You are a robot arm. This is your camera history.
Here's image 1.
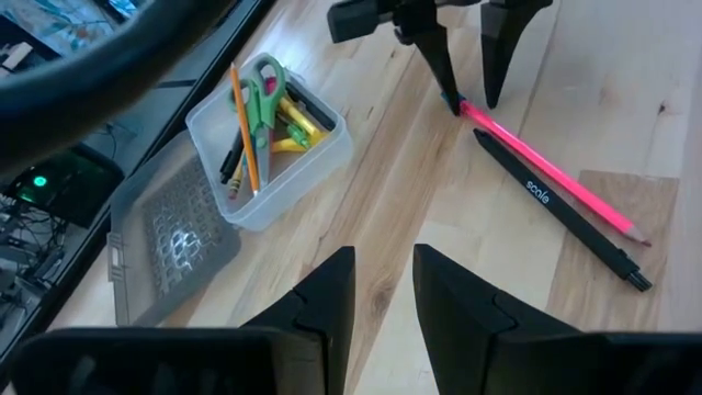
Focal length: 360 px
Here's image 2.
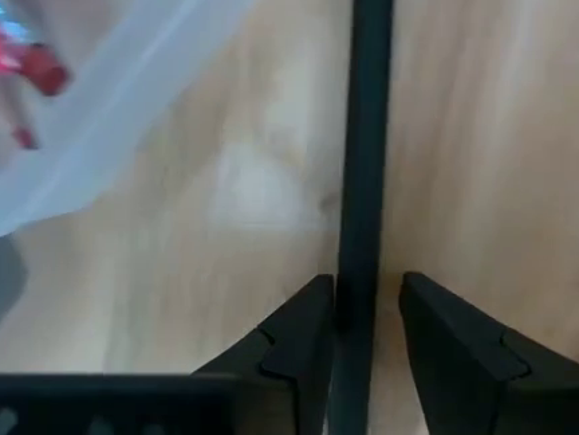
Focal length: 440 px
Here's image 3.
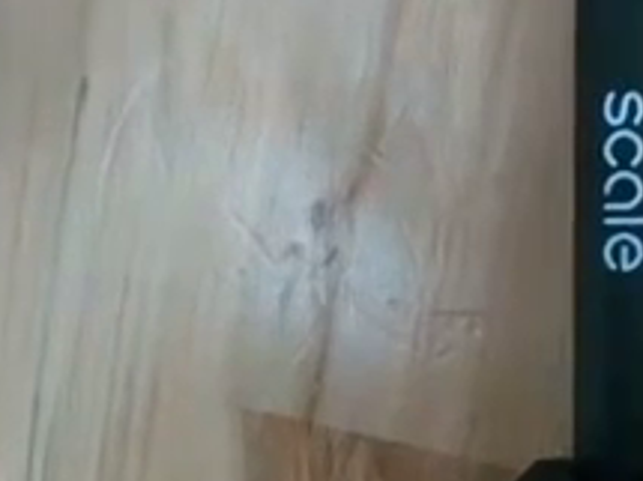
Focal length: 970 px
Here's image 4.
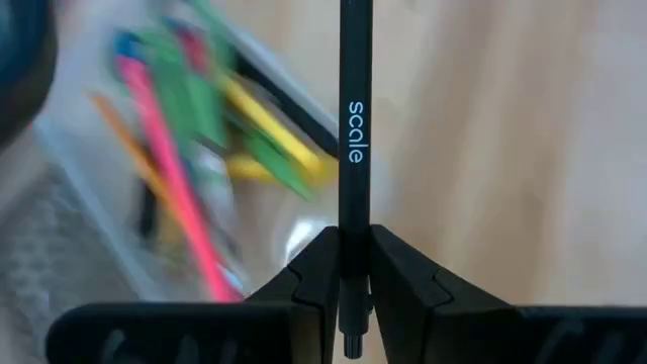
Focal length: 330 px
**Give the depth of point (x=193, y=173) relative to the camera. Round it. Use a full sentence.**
From the lens, point (x=193, y=173) is about 18 cm away.

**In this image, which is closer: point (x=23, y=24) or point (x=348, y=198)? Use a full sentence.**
Measured from the camera, the closer of point (x=23, y=24) and point (x=348, y=198) is point (x=348, y=198).

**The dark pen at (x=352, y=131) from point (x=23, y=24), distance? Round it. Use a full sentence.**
The real-world distance between the dark pen at (x=352, y=131) and point (x=23, y=24) is approximately 32 cm.

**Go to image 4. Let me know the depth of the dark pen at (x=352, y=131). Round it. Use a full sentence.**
The estimated depth of the dark pen at (x=352, y=131) from the camera is 10 cm.

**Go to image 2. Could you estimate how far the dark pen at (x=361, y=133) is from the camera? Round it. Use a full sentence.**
From where the picture was taken, the dark pen at (x=361, y=133) is about 10 cm away.

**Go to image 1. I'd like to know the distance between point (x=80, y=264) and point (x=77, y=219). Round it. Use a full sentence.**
As the crow flies, point (x=80, y=264) to point (x=77, y=219) is 255 cm.

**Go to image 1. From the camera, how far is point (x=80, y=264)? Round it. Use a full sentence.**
Relative to the camera, point (x=80, y=264) sits at a depth of 44 cm.

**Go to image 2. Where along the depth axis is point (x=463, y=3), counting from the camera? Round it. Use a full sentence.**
Point (x=463, y=3) sits 10 cm from the camera.

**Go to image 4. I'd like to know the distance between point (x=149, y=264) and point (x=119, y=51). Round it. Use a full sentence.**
The straight-line distance between point (x=149, y=264) and point (x=119, y=51) is 12 cm.

